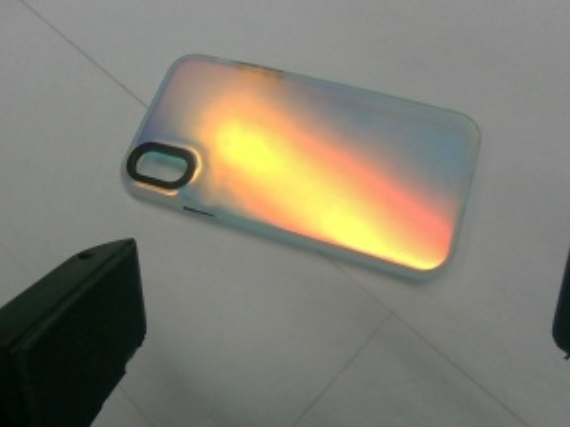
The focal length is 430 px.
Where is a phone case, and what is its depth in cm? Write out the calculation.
Position in the image: (305, 162)
Opposite edges: (147, 114), (463, 204)
Apparent size = sqrt((463 - 147)**2 + (204 - 114)**2) = 329 px
True size ~ 14.5 cm
Depth = focal length * true size / apparent size = 430 * 14.5 / 329 = 19.0 cm
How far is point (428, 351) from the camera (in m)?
0.158
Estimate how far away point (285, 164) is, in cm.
18.2
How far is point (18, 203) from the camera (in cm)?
19.8
